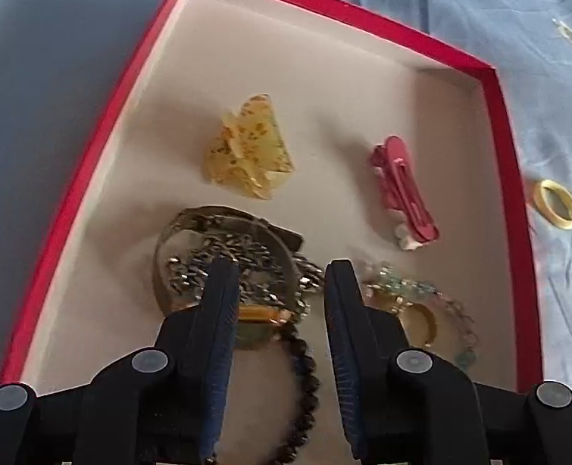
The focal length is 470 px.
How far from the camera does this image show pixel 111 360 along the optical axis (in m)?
0.163

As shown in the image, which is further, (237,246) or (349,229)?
(349,229)

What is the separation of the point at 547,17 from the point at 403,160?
322 millimetres

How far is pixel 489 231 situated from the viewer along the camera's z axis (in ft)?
0.800

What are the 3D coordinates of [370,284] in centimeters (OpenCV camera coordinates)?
(3.8, 2.4, 20.9)

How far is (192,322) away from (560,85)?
0.363m

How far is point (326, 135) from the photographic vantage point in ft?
0.793

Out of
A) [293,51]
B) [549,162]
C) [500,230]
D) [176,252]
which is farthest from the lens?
[549,162]

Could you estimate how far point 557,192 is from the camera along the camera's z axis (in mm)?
287

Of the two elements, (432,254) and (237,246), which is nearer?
(237,246)

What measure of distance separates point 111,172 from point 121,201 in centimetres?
1.5

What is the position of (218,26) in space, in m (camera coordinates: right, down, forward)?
(-0.039, -0.118, 0.250)

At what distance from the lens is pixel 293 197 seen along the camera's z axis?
0.721ft

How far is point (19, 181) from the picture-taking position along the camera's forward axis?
19.5cm

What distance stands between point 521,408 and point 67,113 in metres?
0.231

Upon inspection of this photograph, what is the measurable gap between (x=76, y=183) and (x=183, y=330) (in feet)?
0.313

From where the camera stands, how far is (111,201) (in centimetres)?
18.9

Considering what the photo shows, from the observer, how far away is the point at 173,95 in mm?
221

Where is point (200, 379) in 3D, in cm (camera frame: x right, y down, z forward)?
(-1.5, 2.6, 7.8)

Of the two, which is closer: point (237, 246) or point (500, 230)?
point (237, 246)

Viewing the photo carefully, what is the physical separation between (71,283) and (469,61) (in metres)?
0.269

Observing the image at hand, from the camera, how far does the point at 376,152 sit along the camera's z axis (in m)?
0.239

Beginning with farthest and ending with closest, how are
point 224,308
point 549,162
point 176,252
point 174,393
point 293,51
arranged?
point 549,162
point 293,51
point 176,252
point 224,308
point 174,393
